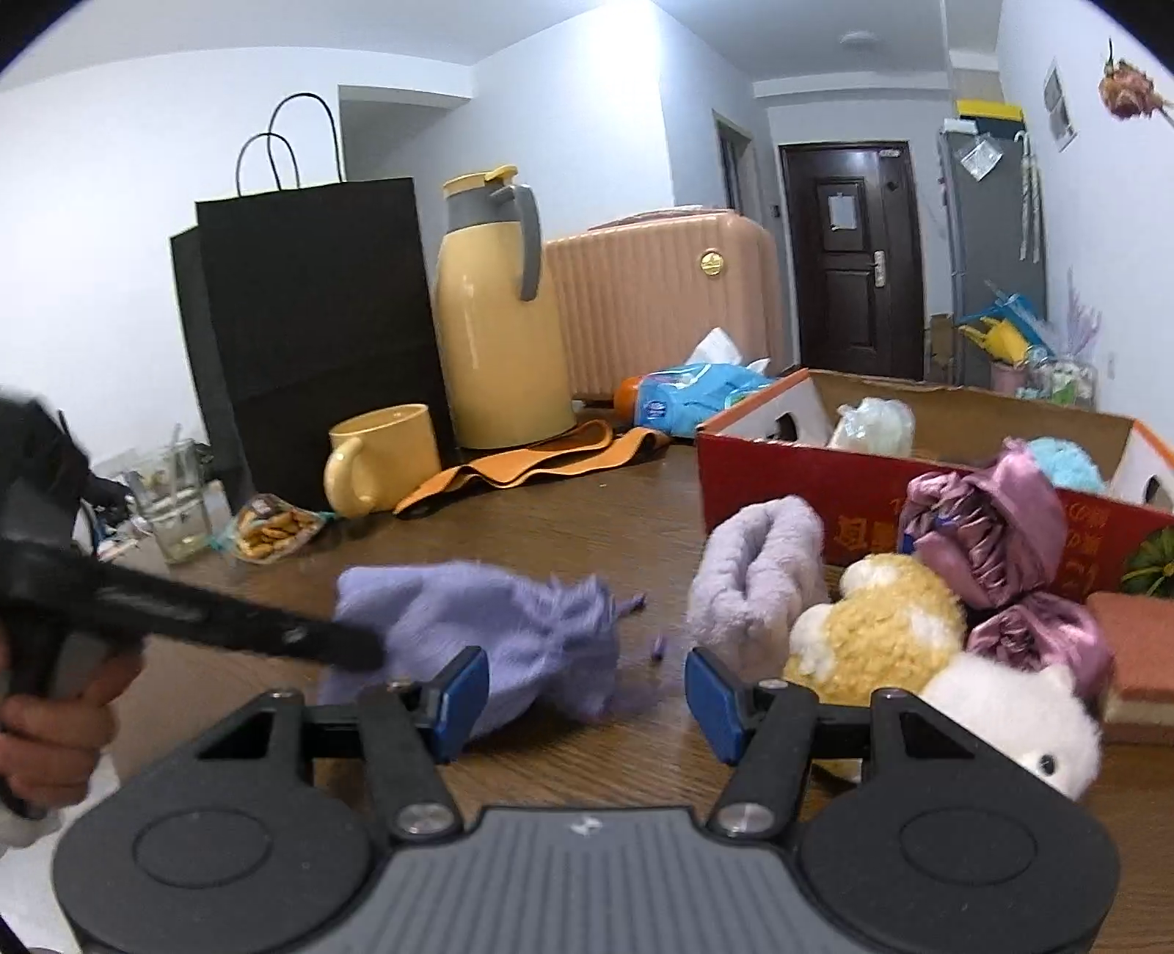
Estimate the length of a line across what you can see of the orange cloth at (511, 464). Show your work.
True size ≈ 22.5 cm
Edges: (422, 483), (659, 433)
Size in pixels = √((659 - 422)² + (483 - 433)²) = 242 px
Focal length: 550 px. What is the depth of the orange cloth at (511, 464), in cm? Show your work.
Depth = focal length × true size / size in pixels = 550 × 22.5 / 242 = 51.1 cm
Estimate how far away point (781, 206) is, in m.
3.92
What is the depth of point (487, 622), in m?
0.20
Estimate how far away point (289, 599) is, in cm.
33.9
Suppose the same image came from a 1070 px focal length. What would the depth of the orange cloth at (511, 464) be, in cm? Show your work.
Depth = focal length × true size / size in pixels = 1070 × 22.5 / 242 = 99.5 cm
